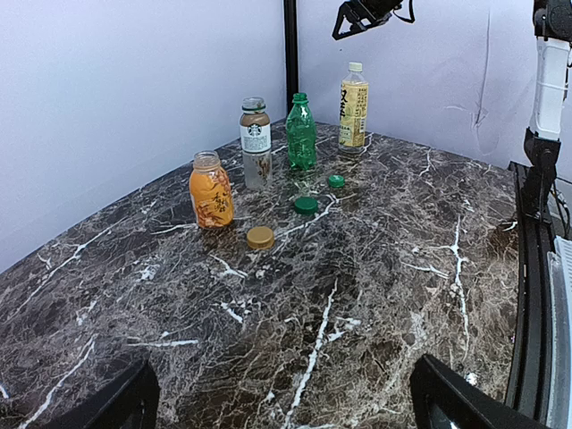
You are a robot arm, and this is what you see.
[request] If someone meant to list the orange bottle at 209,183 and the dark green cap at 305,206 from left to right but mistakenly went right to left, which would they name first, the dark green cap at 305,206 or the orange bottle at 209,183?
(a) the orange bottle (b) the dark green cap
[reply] b
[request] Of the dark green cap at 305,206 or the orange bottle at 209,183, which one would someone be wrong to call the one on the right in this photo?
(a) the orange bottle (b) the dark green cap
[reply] a
